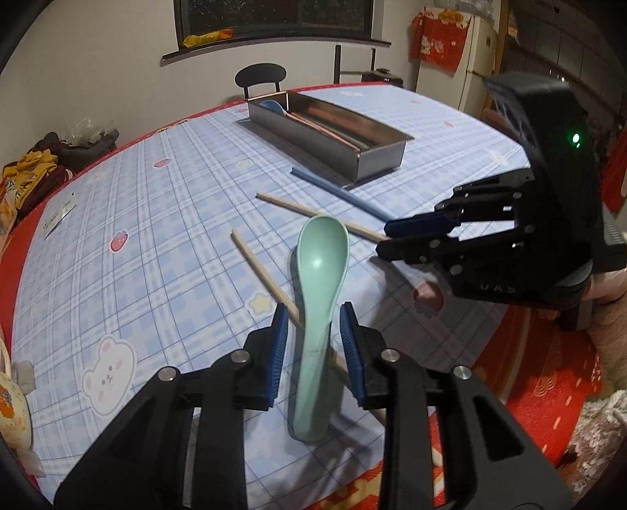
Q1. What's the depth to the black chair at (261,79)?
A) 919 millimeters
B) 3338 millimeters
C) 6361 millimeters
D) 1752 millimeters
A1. A

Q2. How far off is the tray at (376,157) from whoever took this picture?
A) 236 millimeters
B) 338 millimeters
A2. A

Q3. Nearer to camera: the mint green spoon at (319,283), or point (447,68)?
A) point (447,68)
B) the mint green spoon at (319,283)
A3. B

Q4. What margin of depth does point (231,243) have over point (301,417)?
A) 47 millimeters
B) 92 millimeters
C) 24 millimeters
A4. B

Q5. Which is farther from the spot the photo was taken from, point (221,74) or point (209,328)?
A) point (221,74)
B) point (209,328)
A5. A

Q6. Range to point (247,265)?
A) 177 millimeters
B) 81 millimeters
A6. A

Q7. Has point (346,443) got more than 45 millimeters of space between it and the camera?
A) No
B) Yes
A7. B

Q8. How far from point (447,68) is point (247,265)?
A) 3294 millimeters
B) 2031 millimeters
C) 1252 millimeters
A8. B

